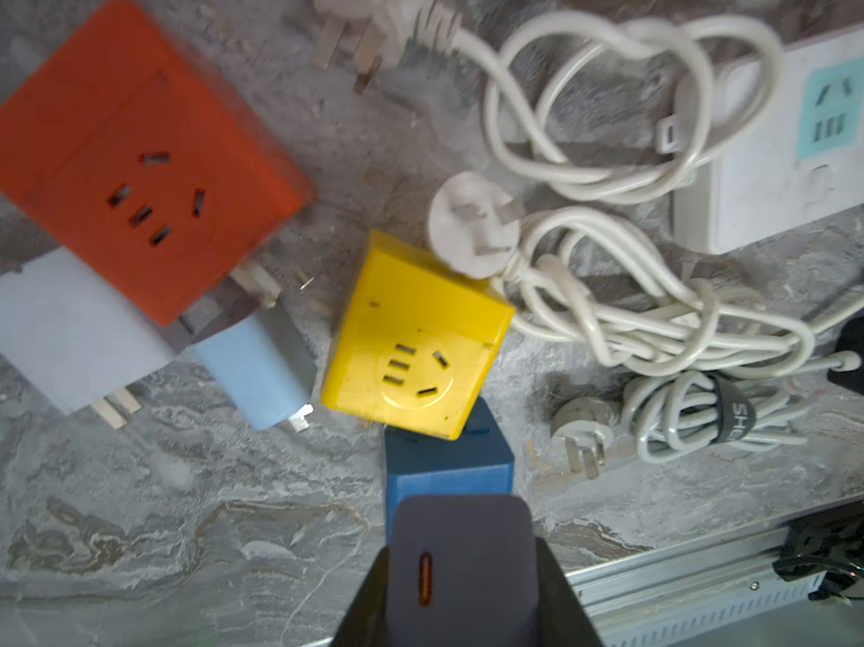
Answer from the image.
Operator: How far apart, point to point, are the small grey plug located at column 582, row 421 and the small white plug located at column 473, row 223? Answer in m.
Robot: 0.129 metres.
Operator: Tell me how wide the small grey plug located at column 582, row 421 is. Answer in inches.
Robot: 1.4 inches.
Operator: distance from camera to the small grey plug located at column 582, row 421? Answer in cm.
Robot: 21.3 centimetres.
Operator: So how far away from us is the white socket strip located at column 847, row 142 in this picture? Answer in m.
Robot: 0.184 metres.
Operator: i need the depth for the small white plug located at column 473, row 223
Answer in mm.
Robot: 135 millimetres.
